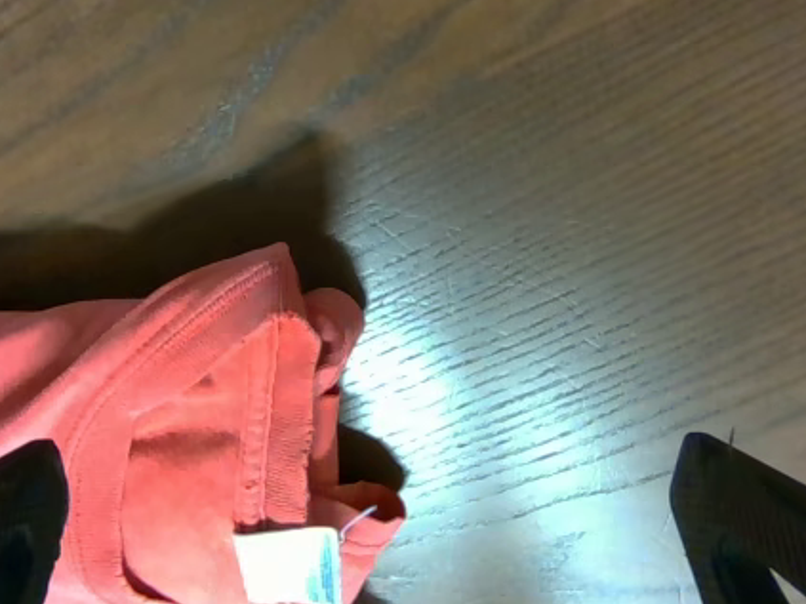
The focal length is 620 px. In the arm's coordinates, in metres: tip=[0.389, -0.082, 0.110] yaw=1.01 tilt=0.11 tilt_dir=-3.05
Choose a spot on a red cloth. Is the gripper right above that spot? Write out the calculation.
Red cloth: pixel (176, 387)
Going straight down, the gripper lands at: (391, 246)
Offset right in the image ~ -0.064 m
Offset up in the image ~ -0.034 m
Image right, in the arm's axes = (cos(yaw), sin(yaw)) = (cos(1.01), sin(1.01)) = (0.532, 0.847)
Image up, in the arm's axes = (-sin(yaw), cos(yaw)) = (-0.847, 0.532)
Move = offset right * image right + offset up * image up = -0.064 * (0.532, 0.847) + (-0.034) * (-0.847, 0.532) = (-0.005, -0.072) m
New position = tip + move = (0.389, -0.082) + (-0.005, -0.072) = (0.384, -0.154) m
Length of the move = sqrt((-0.005)**2 + (-0.072)**2) = 0.072 m
Lined up (within 0.02 m)? 0.072 >= 0.02, so no
